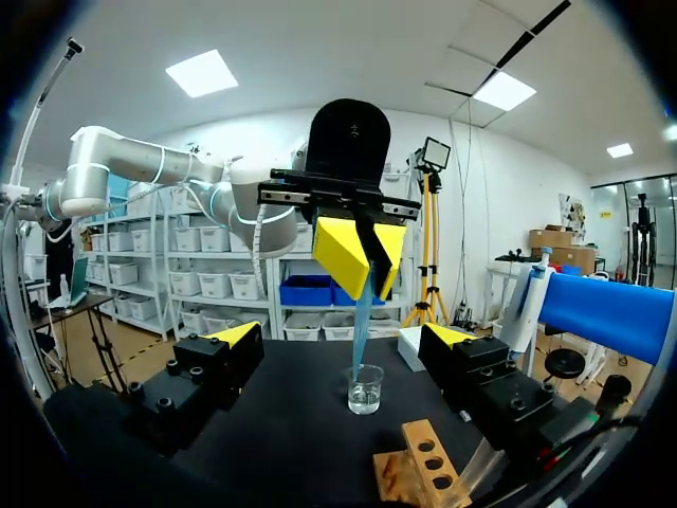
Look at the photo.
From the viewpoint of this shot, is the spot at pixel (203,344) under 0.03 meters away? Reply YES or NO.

NO

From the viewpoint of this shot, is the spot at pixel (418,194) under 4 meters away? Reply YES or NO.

YES

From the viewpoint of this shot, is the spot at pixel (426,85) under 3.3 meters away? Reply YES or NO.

YES

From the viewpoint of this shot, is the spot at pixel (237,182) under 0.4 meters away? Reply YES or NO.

YES

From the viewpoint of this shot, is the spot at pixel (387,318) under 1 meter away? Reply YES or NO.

NO

